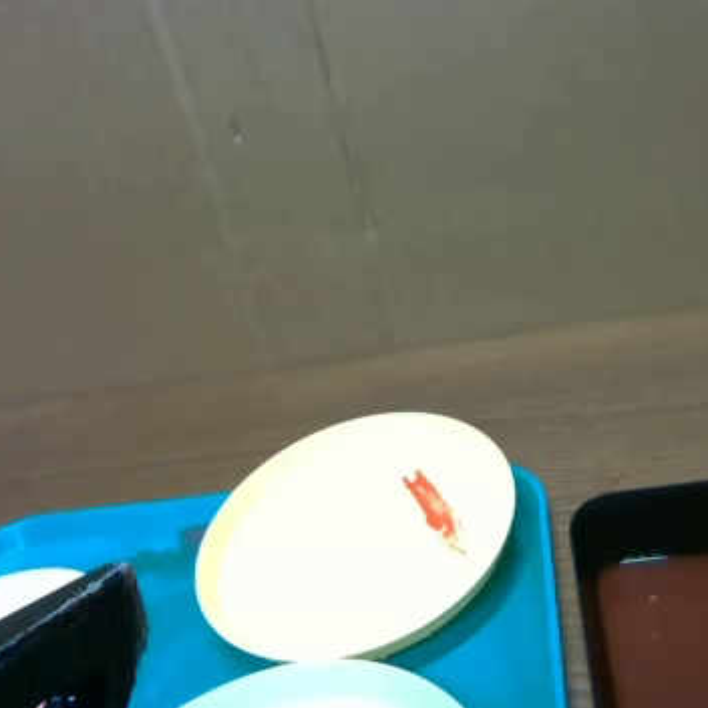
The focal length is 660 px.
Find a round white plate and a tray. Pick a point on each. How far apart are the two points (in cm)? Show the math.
Round white plate: at (359, 534), depth ≈ 39.6 cm
Tray: at (491, 656), depth ≈ 30.4 cm
Offset across the image ≈ 8.2 cm
Depth offset = 39.6 - 30.4 = 9.2 cm
Straight-line distance = √(offset across the image² + depth offset²) = √(8.2² + 9.2²) = 12.3 cm
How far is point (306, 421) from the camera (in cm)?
56.7
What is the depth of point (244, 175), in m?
0.607
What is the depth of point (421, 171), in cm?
58.6
